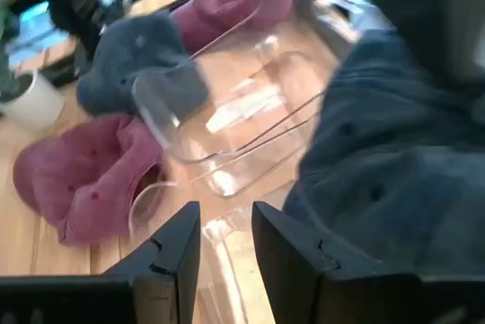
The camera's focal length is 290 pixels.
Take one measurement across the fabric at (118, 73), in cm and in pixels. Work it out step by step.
Real size ≈ 21.4 cm
Endpoints: (86, 109), (170, 19)
Size in the image = √((170 − 86)² + (109 − 19)²) = 123 px
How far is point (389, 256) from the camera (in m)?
0.144
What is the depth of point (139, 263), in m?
0.061
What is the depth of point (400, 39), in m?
0.144
